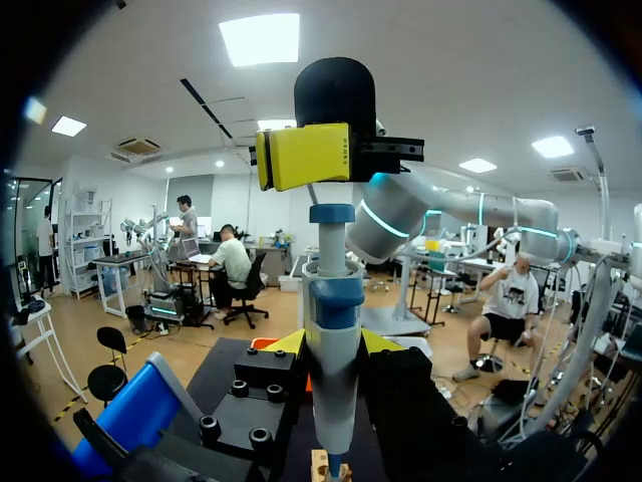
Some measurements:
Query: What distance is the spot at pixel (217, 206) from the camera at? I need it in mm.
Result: 4972 millimeters.
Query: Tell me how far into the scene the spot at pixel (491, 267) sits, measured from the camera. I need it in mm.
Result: 2553 millimeters.
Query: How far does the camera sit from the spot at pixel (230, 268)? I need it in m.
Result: 2.198 meters.
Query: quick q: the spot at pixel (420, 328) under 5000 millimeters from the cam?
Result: Yes.
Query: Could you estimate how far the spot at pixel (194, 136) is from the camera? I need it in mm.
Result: 2545 millimeters.
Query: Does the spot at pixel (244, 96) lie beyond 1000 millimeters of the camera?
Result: Yes.
